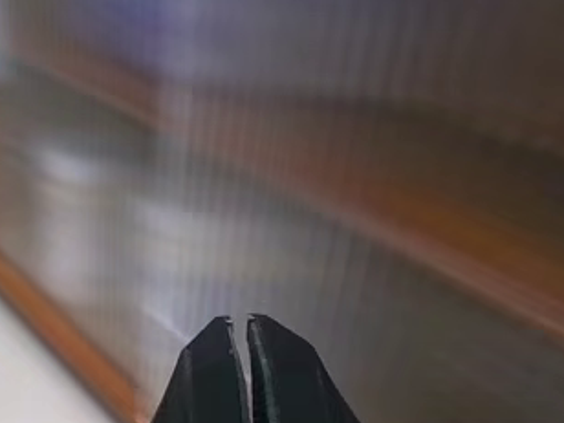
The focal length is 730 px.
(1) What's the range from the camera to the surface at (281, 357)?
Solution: That's 8.6 centimetres.
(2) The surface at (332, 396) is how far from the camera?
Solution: Around 8.1 centimetres.
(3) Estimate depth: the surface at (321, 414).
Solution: Depth: 7.8 centimetres.
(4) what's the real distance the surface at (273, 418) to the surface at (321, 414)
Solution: Just about 0.5 centimetres.
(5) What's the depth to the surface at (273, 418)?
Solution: The camera is 7.6 centimetres from the surface at (273, 418).
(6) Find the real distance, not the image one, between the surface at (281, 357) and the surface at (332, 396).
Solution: It comes to 0.8 centimetres.
